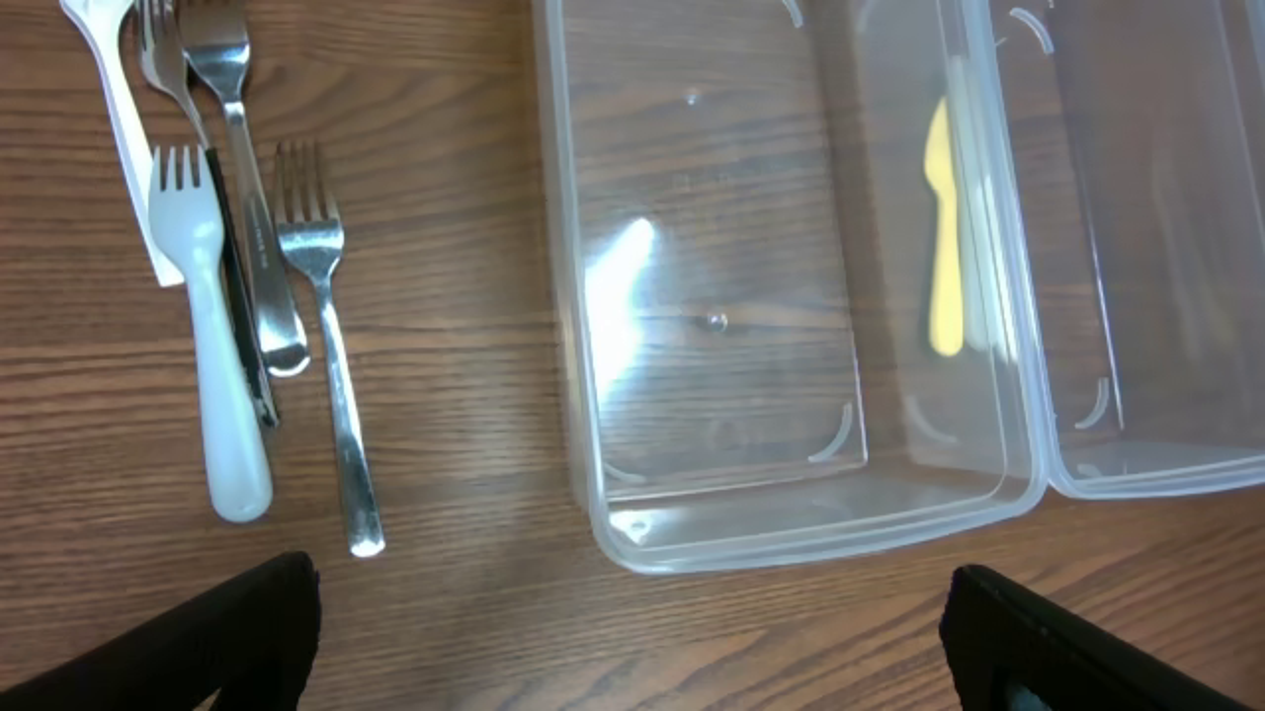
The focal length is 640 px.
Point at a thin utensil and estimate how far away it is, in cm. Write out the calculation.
Pixel: (186, 224)
Endpoints: (172, 148), (243, 523)
Size in pixels = √((243 - 172)² + (523 - 148)²) = 382 px
Actual size ≈ 15.8 cm
Depth = focal length × actual size / size in pixels = 640 × 15.8 / 382 = 26.5 cm
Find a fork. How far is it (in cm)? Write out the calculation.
Pixel: (309, 234)
Endpoints: (293, 146), (374, 553)
Size in pixels = √((374 - 293)² + (553 - 146)²) = 415 px
Actual size ≈ 18.1 cm
Depth = focal length × actual size / size in pixels = 640 × 18.1 / 415 = 27.9 cm
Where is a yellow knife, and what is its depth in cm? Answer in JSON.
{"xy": [941, 283], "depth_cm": 36.8}
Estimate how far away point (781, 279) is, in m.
0.34
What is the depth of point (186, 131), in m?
0.27
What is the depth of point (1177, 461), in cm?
31.8
